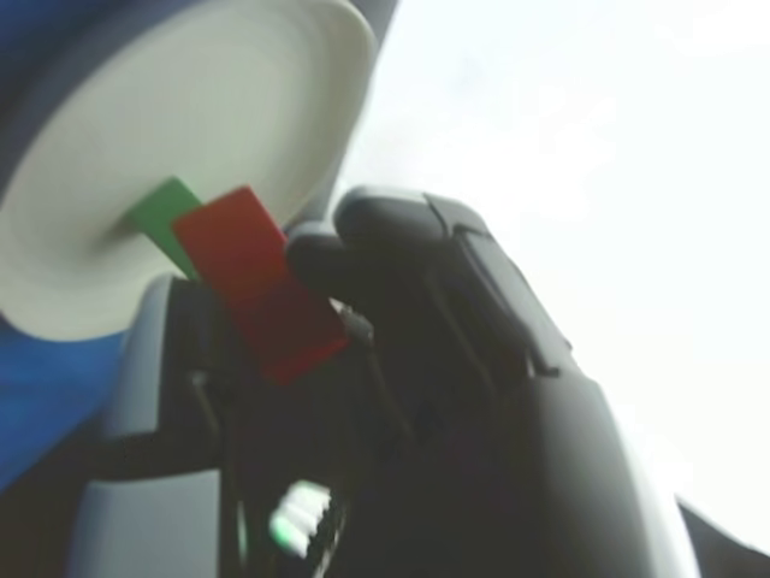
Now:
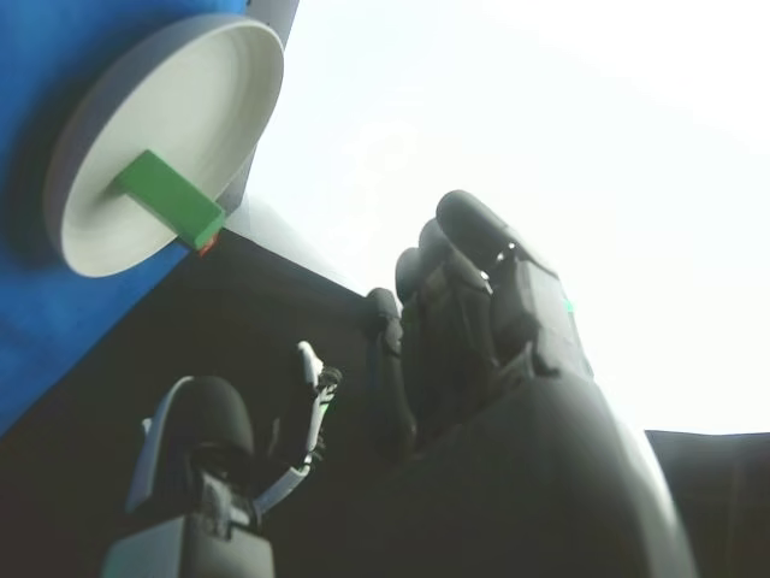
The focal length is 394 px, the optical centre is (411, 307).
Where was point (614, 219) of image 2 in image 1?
out of view
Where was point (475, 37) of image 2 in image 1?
[667, 24]
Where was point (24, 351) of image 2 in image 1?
[32, 400]
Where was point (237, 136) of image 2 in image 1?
[307, 155]
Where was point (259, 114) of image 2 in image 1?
[336, 128]
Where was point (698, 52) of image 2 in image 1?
out of view
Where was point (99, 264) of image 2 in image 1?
[106, 318]
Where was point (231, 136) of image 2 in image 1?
[300, 155]
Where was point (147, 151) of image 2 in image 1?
[172, 178]
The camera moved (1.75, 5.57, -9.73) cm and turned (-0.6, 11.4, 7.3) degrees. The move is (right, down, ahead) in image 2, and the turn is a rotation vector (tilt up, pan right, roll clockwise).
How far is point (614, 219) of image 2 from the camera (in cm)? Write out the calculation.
Same point in image 1: out of view, so can't triangulate
Depth: about 38.9 cm
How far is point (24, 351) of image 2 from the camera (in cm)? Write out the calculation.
Same point in image 1: (32, 400)
Lens distortion: too large to triangulate
Depth: about 28.9 cm
